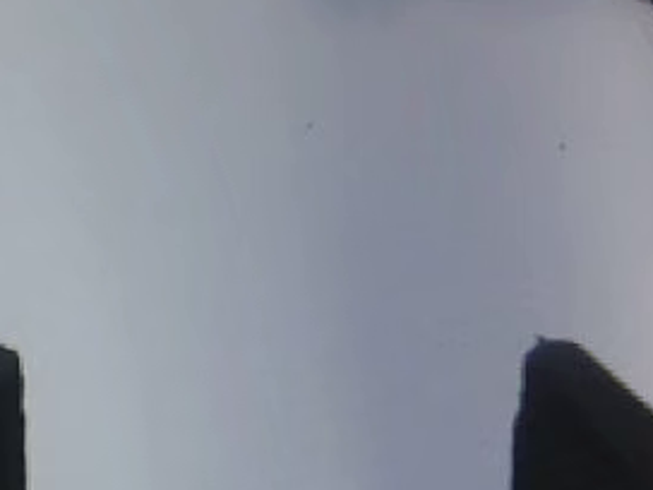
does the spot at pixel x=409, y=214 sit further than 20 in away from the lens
no

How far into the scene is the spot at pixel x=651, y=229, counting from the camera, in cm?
32.3 cm

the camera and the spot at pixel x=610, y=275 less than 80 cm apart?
yes

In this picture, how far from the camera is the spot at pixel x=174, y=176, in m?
0.304 m

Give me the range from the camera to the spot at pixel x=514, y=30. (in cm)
31.4 cm

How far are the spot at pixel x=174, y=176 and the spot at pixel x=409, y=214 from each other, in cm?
6.3 cm

